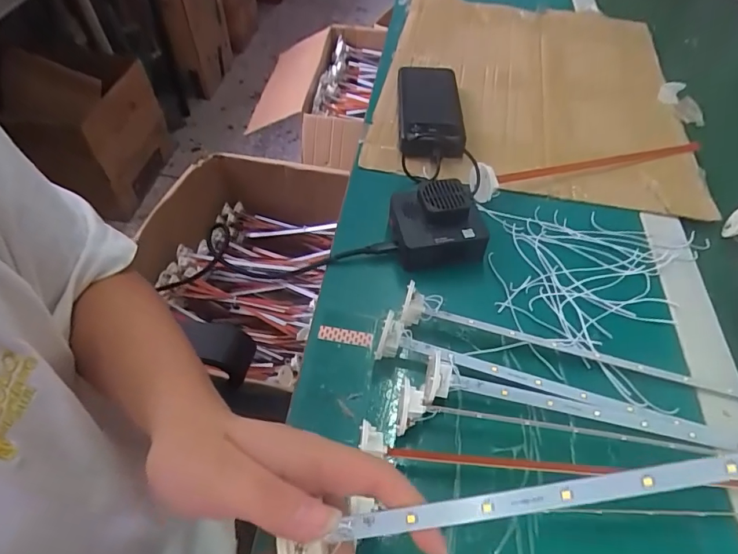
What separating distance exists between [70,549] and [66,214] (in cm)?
21.7

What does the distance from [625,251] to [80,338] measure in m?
0.460

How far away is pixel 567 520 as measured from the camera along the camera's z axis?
0.956ft

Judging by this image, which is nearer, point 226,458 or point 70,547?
point 226,458

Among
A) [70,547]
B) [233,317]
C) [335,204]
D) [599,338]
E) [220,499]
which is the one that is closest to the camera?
[220,499]

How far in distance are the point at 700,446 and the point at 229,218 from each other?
1.167 metres

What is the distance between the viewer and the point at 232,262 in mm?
1174

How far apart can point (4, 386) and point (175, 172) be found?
1706 millimetres

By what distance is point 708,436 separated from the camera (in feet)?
1.069

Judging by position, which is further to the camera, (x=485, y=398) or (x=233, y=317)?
(x=233, y=317)

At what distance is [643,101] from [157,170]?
147.7cm

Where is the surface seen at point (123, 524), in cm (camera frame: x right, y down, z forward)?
(-17.0, 17.1, 31.8)

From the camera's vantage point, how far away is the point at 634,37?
0.652 metres

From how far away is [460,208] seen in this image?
0.402 metres

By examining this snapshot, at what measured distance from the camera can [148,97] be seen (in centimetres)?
152.8

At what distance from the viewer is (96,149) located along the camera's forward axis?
4.792 ft

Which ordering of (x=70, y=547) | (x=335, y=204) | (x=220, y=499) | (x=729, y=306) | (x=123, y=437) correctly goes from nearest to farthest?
(x=220, y=499) < (x=70, y=547) < (x=123, y=437) < (x=729, y=306) < (x=335, y=204)

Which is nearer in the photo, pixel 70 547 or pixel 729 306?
pixel 70 547

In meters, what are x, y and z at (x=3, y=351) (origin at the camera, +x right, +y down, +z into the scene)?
(-0.188, 0.038, 0.236)

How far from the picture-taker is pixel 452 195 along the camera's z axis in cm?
41.4

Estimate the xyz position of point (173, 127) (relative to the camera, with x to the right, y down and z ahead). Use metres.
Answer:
(-0.850, -0.651, 1.998)

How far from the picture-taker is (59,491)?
0.262m

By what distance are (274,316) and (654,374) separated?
0.820 meters
